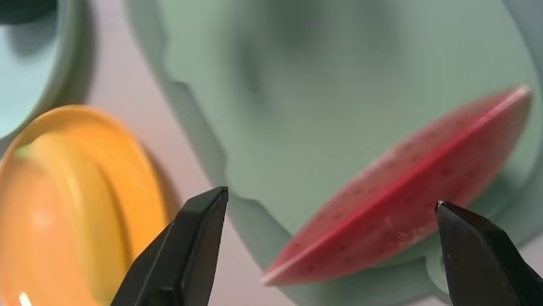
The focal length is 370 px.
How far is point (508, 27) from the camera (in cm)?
18.8
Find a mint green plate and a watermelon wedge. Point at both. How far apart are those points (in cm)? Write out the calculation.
Mint green plate: pixel (37, 49), depth ≈ 35.4 cm
Watermelon wedge: pixel (381, 213), depth ≈ 14.6 cm
Difference across the image ≈ 31.8 cm
Depth difference = 35.4 - 14.6 = 20.8 cm
Distance = √(difference across the image² + depth difference²) = √(31.8² + 20.8²) = 38.0 cm
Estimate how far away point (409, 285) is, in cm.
20.2
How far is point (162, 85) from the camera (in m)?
0.289
